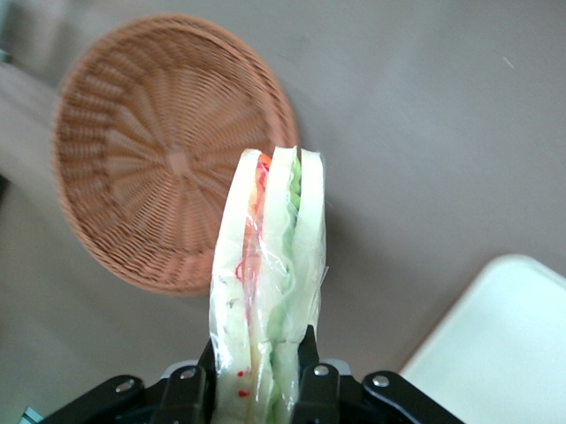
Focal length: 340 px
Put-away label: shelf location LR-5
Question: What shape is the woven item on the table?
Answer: It is round.

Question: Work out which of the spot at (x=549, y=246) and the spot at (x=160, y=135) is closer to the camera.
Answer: The spot at (x=549, y=246)

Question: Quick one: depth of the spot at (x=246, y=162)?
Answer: 0.191 metres

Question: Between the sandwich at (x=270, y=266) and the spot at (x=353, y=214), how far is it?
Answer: 0.246 metres

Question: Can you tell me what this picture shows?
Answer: A black gripper holds a wrapped sandwich above a grey surface, with a round wicker basket and the rounded corner of a white object nearby.

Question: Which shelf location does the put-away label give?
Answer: Shelf location LR-5

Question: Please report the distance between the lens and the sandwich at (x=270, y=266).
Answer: 0.151 metres

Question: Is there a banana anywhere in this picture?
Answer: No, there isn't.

